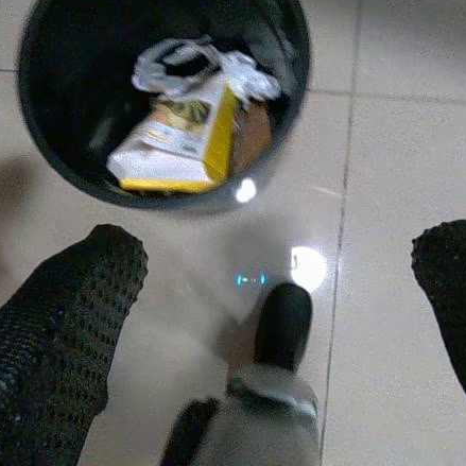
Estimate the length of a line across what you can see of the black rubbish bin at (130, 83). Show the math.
Real size ≈ 24.8 cm
Edges: (18, 83), (306, 83)
Apparent size = 306 - 18 = 288 px
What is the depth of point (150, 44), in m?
0.505
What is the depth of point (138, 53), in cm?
50.4
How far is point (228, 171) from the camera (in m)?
0.472
